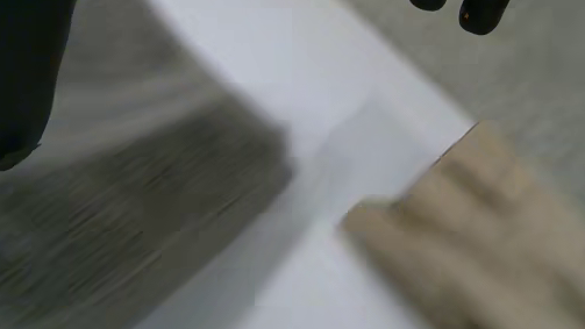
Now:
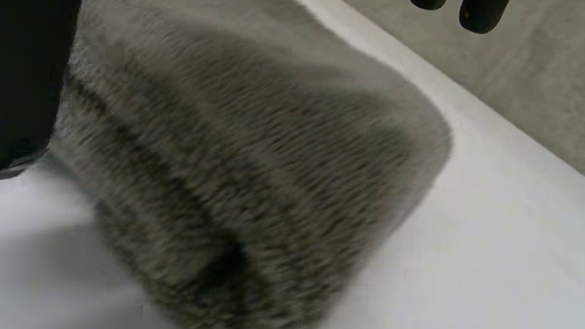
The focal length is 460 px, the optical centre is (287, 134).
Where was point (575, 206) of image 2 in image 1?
out of view
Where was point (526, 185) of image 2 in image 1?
out of view
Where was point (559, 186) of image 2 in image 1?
out of view
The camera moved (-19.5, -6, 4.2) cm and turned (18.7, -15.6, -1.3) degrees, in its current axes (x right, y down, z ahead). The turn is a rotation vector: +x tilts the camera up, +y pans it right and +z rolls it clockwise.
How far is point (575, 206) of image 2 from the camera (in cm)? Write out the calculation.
Match in image 1: out of view, so can't triangulate
Estimated depth: about 44.6 cm
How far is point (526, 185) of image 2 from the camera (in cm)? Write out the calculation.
Match in image 1: out of view, so can't triangulate
Estimated depth: about 42.1 cm
